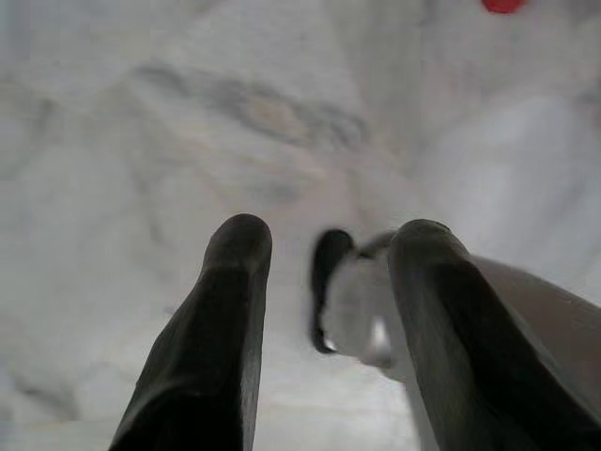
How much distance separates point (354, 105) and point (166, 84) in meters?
0.307

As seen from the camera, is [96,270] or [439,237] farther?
[96,270]

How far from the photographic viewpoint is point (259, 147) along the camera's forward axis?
2.049 feet

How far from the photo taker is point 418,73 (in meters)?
0.631

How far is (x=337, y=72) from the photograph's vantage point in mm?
625

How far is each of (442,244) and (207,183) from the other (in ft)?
1.883

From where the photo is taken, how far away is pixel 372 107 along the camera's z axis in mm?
628

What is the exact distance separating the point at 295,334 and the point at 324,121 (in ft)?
1.163

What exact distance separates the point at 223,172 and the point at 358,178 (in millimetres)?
221

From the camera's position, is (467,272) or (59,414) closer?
(467,272)

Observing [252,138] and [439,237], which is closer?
[439,237]

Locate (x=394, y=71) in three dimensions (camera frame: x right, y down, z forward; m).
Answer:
(0.155, -0.254, 0.629)

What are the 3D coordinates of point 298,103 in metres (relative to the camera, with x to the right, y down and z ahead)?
(-0.004, -0.199, 0.624)

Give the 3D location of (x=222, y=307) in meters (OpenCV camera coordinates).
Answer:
(-0.013, 0.014, 0.064)

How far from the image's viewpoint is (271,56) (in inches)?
24.45

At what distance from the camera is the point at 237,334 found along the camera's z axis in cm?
6.0

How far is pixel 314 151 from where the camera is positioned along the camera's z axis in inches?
24.69

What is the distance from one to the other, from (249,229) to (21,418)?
2.552 ft

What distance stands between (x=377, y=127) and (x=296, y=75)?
0.158 m

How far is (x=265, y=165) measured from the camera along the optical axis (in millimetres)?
626

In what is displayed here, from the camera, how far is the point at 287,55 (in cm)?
62.2
